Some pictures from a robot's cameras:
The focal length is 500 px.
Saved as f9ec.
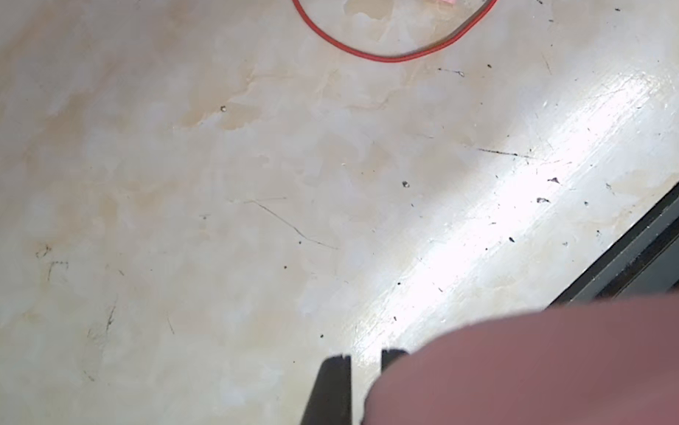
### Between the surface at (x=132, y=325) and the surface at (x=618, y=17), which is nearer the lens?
The surface at (x=618, y=17).

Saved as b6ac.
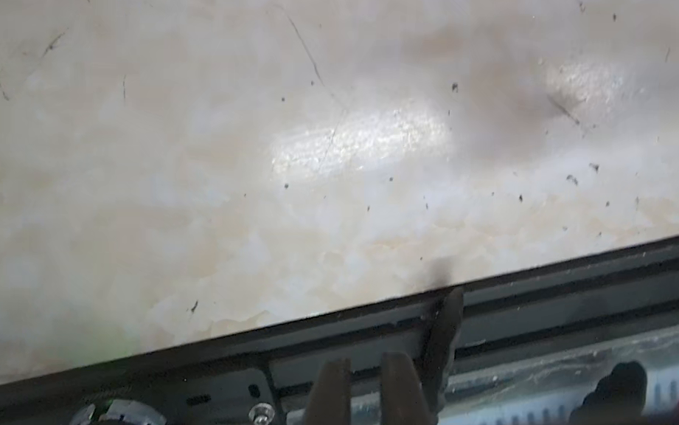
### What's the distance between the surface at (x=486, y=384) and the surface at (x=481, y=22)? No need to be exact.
22 cm.

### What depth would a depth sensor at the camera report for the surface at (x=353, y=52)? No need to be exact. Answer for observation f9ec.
30 cm.

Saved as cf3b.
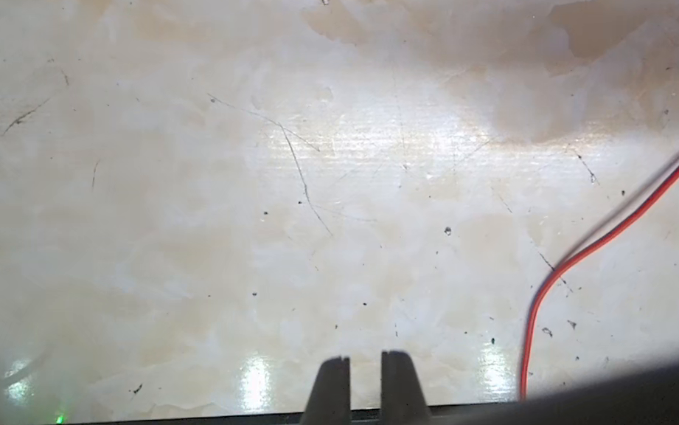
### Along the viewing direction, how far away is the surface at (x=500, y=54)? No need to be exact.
21 cm.

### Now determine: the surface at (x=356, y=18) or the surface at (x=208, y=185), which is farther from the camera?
The surface at (x=208, y=185).

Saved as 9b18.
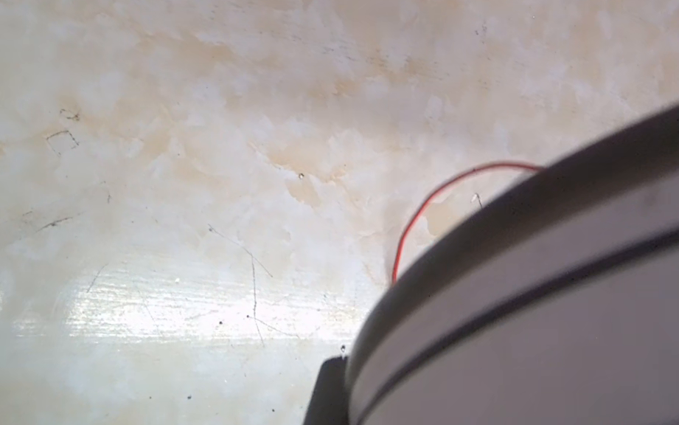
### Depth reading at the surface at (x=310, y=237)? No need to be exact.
36 cm.

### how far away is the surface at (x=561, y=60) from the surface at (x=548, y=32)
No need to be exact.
3 cm.

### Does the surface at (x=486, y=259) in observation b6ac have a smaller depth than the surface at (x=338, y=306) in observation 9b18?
Yes.

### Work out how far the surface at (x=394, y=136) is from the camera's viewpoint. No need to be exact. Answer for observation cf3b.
23 cm.

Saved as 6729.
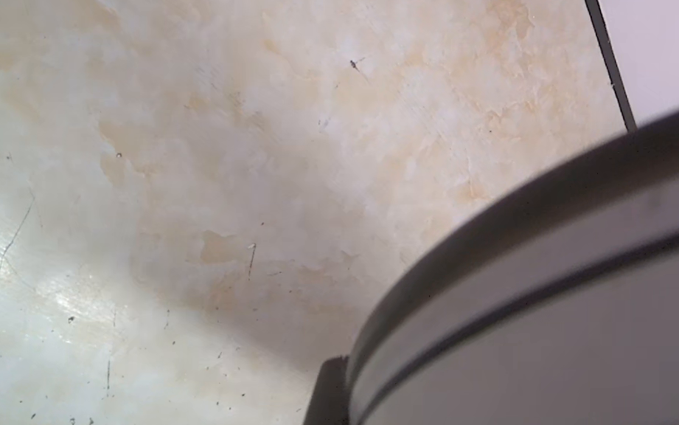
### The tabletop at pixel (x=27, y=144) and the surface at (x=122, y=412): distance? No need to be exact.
24 cm.

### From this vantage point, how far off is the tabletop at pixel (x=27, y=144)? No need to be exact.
33 cm.

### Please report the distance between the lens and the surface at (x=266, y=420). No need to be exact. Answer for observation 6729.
57 cm.

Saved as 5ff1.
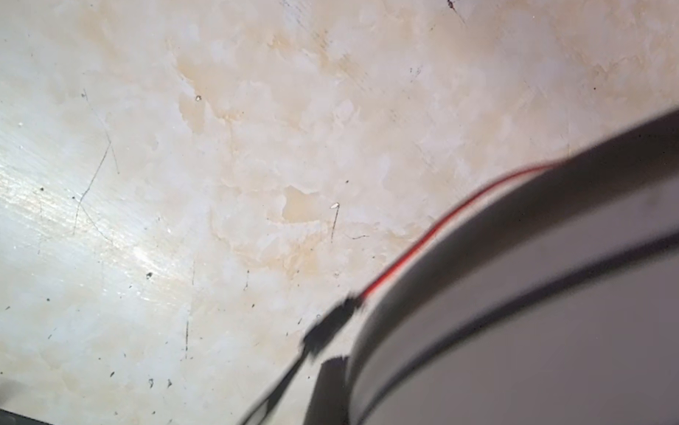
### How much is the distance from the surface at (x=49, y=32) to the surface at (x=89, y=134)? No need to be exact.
6 cm.

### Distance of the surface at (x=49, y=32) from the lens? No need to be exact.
27 cm.

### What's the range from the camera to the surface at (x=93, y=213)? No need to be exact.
33 cm.

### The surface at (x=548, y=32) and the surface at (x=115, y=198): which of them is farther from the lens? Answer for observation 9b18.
The surface at (x=548, y=32).

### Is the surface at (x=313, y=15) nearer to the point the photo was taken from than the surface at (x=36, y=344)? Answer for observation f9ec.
Yes.

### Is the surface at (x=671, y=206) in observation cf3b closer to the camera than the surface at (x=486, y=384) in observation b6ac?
Yes.

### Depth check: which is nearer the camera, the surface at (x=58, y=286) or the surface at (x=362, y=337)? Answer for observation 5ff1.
The surface at (x=362, y=337).

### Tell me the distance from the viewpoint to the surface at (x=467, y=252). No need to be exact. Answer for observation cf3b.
27 cm.

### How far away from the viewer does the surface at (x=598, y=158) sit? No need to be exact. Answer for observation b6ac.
28 cm.

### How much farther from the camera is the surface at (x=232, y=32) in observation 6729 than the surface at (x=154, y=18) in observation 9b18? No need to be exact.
9 cm.

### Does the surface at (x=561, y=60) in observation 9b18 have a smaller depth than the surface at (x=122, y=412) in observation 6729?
Yes.

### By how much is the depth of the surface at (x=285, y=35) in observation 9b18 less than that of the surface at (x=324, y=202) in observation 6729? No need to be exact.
18 cm.

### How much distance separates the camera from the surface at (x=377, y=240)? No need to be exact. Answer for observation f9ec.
33 cm.

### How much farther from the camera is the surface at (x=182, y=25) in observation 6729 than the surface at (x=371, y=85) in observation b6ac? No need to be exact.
9 cm.

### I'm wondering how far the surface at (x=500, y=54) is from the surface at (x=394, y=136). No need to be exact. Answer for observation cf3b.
6 cm.

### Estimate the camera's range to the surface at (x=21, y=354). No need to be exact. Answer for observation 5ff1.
36 cm.

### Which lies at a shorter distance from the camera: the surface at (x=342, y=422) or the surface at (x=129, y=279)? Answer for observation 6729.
The surface at (x=342, y=422).

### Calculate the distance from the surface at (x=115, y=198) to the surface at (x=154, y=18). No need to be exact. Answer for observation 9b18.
10 cm.

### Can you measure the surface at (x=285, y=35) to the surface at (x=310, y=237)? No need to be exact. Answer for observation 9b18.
13 cm.

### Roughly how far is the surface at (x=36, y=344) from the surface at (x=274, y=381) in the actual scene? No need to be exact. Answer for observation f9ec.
15 cm.

